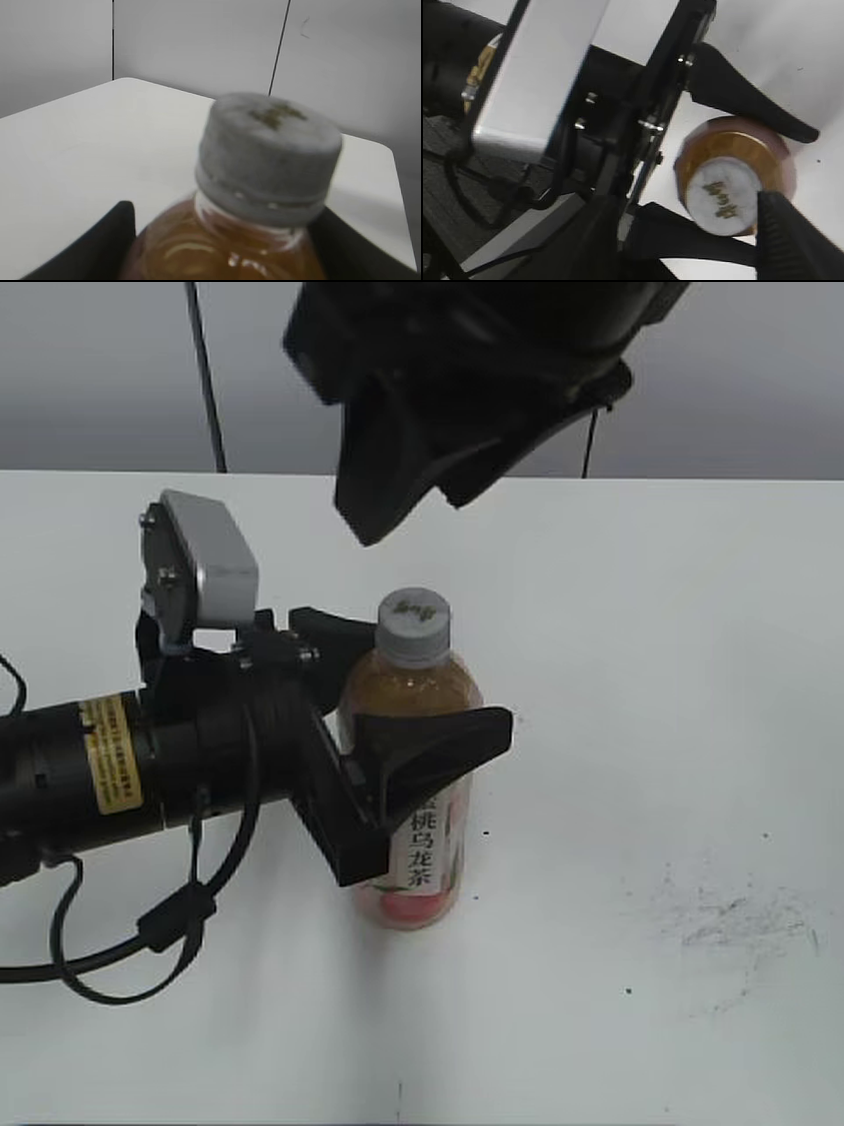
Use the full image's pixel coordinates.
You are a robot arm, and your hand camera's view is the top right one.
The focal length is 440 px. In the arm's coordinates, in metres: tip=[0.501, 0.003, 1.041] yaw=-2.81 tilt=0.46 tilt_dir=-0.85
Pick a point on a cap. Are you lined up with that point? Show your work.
Cap: pixel (723, 198)
Spot straight below the gripper: (709, 200)
Offset right in the image ≈ 0.005 m
Offset up in the image ≈ 0.000 m
Image right, in the arm's axes = (cos(yaw), sin(yaw)) = (cos(-2.81), sin(-2.81)) = (-0.946, -0.326)
Image up, in the arm's axes = (-sin(yaw), cos(yaw)) = (0.326, -0.946)
Move = offset right × image right + offset up × image up = 0.005 × (-0.946, -0.326) + 0.000 × (0.326, -0.946) = (-0.005, -0.002) m
Target = tip + move = (0.501, 0.003) + (-0.005, -0.002) = (0.496, 0.001) m
Distance to move = √((-0.005)² + (-0.002)²) = 0.005 m
Lined up (within 0.02 m)? 0.005 < 0.02, so yes
